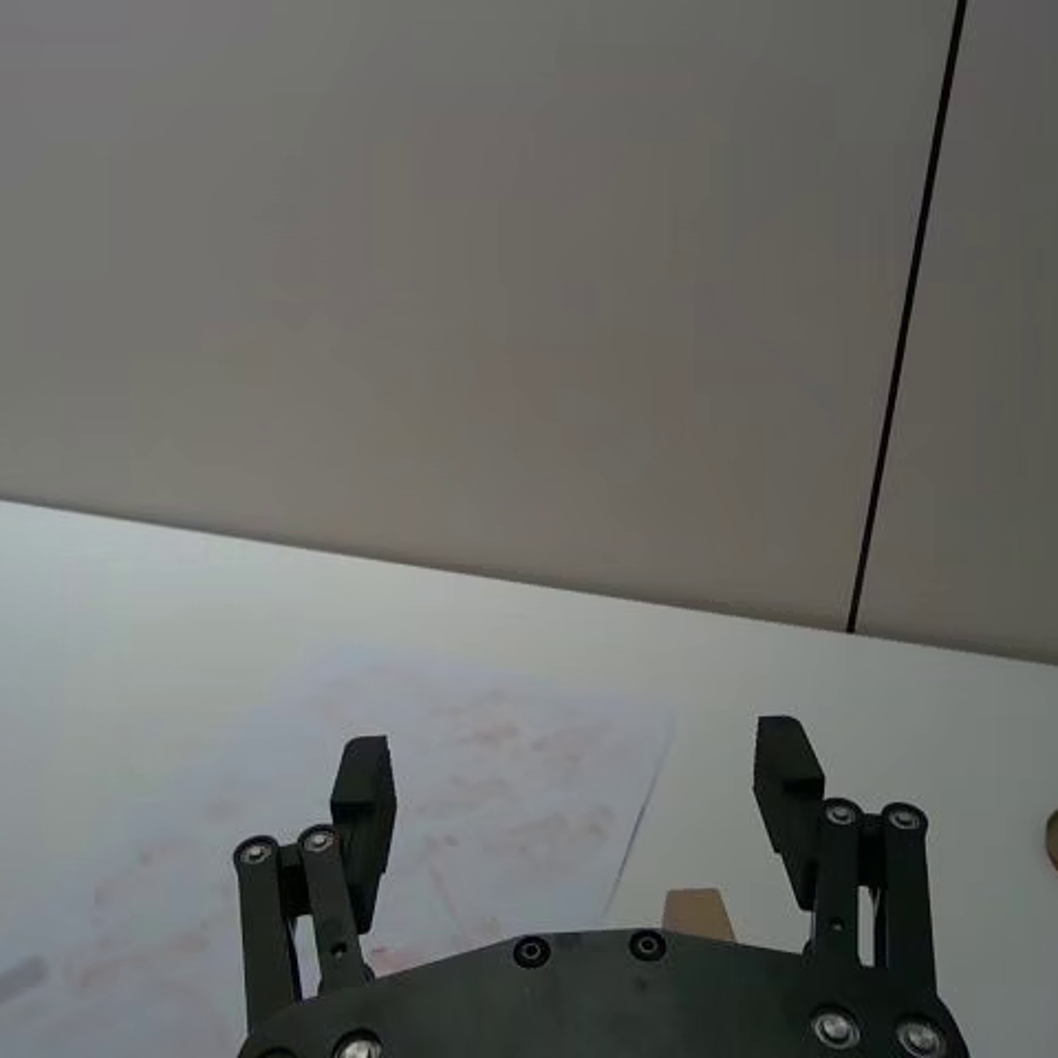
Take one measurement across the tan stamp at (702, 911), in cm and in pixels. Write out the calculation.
Physical size ≈ 2.1 cm
Edges: (663, 905), (726, 916)
Apparent size = √((726 - 663)² + (916 - 905)²) = 64 px
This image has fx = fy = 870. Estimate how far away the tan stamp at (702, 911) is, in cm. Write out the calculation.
Depth = focal length × physical size / apparent size = 870 × 2.1 / 64 = 28.5 cm
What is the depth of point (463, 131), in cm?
47.4
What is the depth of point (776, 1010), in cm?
10.3
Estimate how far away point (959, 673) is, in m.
0.49
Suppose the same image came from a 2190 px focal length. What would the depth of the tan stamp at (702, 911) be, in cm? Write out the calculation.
Depth = focal length × physical size / apparent size = 2190 × 2.1 / 64 = 71.9 cm
